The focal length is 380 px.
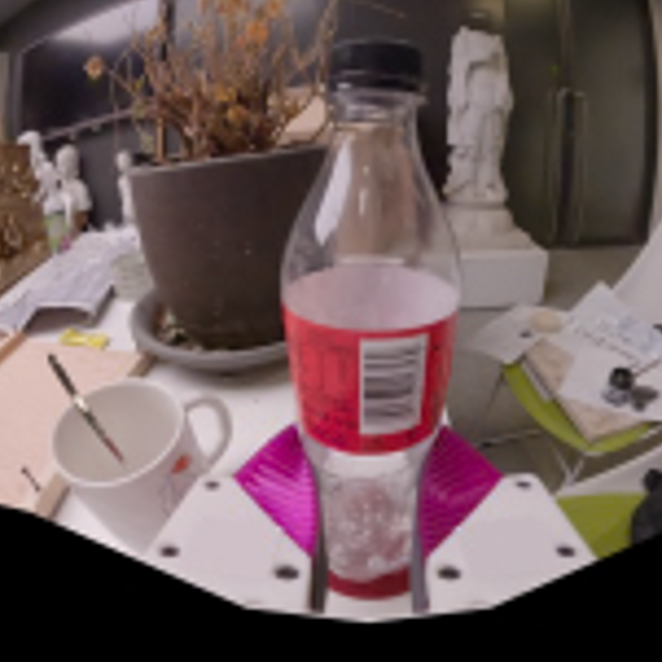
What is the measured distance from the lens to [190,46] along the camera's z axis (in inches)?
73.09

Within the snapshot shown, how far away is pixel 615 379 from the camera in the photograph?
58.2 centimetres

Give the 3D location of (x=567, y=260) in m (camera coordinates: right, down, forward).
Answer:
(1.789, -0.484, 2.474)

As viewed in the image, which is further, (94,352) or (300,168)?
(94,352)

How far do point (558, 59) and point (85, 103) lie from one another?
138.07 inches

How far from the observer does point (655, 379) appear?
609 millimetres

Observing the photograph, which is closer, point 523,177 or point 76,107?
point 76,107

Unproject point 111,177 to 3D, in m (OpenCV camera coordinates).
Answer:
(-1.602, -1.010, 2.240)

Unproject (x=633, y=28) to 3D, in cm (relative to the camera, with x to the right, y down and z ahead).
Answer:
(256.3, -249.4, 162.0)

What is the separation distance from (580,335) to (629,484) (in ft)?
1.528

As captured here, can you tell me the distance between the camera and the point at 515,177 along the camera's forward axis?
2.440 meters

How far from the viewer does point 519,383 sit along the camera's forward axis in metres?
0.788

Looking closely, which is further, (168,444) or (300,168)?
(300,168)

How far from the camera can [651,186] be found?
2.370m

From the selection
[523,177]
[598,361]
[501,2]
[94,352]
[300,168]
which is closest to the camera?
[300,168]

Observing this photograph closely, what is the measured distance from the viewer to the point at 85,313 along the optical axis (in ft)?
1.663

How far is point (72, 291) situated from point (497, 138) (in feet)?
6.738

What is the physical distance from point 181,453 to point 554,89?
3133 millimetres

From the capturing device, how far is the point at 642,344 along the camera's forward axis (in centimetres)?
73.1

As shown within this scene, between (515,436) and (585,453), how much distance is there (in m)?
0.890

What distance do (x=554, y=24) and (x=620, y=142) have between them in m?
1.153

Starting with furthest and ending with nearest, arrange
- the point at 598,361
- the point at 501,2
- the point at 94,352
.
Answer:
the point at 501,2
the point at 598,361
the point at 94,352

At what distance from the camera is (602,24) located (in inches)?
66.01
